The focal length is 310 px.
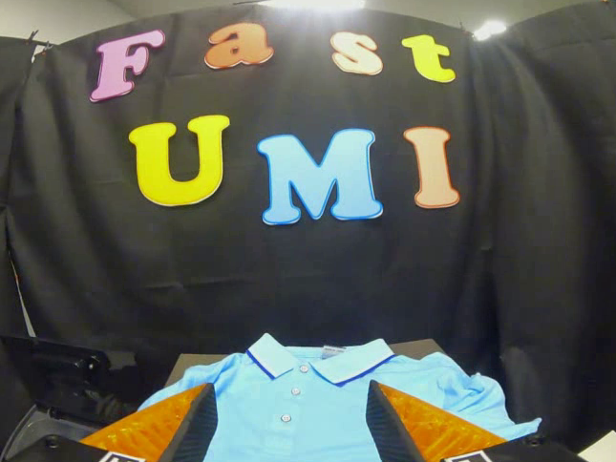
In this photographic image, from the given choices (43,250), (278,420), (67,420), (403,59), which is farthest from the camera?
(403,59)

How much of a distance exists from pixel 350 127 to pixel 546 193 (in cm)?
65.0

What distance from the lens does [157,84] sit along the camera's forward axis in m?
0.896

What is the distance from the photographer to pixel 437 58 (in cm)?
94.1

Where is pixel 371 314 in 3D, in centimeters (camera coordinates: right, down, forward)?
(21.3, 31.6, 99.5)

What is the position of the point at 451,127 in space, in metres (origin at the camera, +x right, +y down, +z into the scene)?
(0.486, -0.420, 0.943)

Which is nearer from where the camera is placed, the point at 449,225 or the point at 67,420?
the point at 67,420

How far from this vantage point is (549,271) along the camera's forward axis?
0.695 meters

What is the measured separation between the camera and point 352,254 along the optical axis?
98.0 centimetres

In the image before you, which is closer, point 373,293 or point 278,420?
point 278,420

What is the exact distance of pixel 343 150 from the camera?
37.57 inches

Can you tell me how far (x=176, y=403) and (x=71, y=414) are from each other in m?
0.600

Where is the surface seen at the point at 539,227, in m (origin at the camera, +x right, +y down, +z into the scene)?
(0.680, -0.036, 0.743)

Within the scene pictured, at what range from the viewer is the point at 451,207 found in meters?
0.962

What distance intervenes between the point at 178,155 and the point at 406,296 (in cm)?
92.2

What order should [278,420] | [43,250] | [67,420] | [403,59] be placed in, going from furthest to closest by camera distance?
[403,59] > [43,250] > [67,420] > [278,420]

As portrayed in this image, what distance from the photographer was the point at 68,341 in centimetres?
79.7

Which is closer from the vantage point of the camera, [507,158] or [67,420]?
[67,420]

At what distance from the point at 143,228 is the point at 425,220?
2.995ft

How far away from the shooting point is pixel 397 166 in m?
0.957

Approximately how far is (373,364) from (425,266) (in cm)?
72.2

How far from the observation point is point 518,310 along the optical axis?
77.8 centimetres

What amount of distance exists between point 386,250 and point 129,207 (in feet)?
2.794
